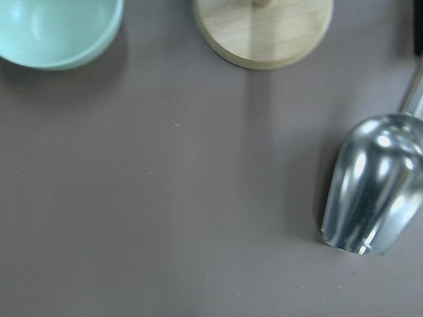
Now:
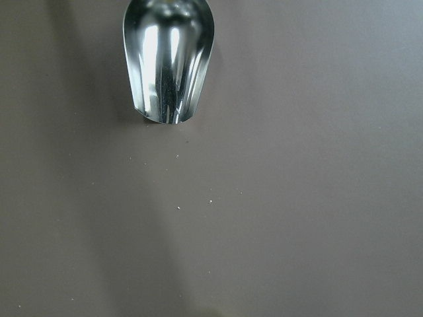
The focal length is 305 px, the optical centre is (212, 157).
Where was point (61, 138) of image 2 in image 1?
[219, 233]
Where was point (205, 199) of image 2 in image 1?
out of view
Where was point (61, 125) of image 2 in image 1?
[224, 218]
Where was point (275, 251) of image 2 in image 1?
out of view
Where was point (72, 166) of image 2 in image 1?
[222, 267]
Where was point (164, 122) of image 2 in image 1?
[340, 248]
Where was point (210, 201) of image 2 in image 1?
out of view
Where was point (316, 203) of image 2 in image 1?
out of view
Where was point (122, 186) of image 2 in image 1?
[271, 304]
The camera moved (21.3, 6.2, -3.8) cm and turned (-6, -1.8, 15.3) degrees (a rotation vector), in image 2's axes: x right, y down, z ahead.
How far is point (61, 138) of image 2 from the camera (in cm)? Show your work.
Same point in image 1: (219, 233)
Lens distortion: small
Corrected for the turn = (219, 233) rotated by (6, 1.8, -15.3) degrees = (244, 195)
Shift in x = 244 - 61 = 183 px
Pixels from centre = 244 - 212 = 32 px
Depth = (focal length × move right - pixels from centre × move ahead) / shift = (305 × 21.3 - 32 × (-3.8)) / 183 = (6496.5 - (-121.6)) / 183 = 6618.1 / 183 = 36.2 cm
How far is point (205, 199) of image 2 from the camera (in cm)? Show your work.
Same point in image 1: out of view, so can't triangulate
Estimated depth ≈ 36.7 cm
